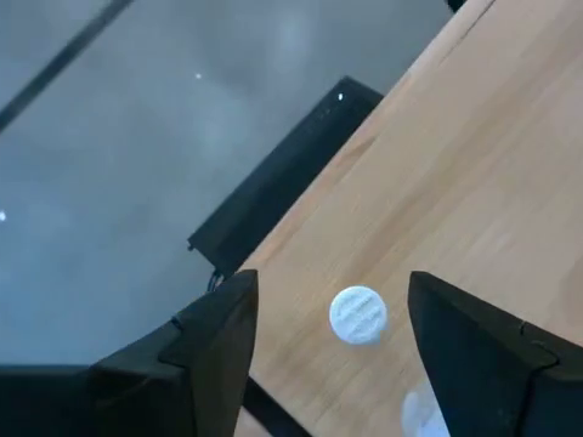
Operator: Tell me the distance between point (388, 335) and point (27, 329). Use cm. Leave out the unit.
Robot: 141
Operator: Of point (27, 329) and point (388, 335), is the latter farther from the camera?
Robot: no
Operator: What's the distance from my viewpoint to point (50, 193), in cm? Leave out the unit.
Robot: 136
Operator: What's the distance from my viewpoint to point (418, 32), in cm? Leave out the unit.
Robot: 135
